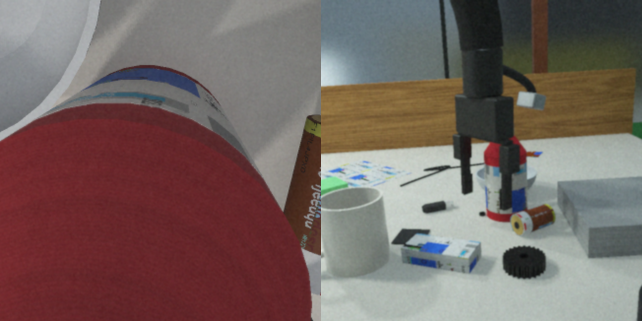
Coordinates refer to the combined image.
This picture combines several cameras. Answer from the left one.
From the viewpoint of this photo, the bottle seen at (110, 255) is 0.050 m away.
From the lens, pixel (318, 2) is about 0.156 m away.
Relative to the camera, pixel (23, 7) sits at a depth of 0.157 m.
